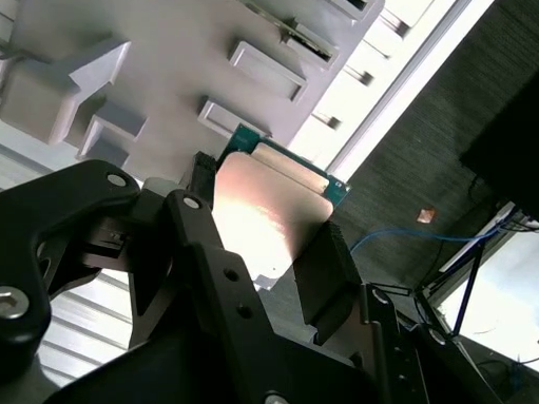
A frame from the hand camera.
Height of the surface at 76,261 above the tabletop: 9.5 in
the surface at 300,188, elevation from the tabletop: 7.5 in
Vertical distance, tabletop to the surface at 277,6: 0.0 in
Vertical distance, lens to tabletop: 12.8 in
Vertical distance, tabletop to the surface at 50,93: 5.5 in
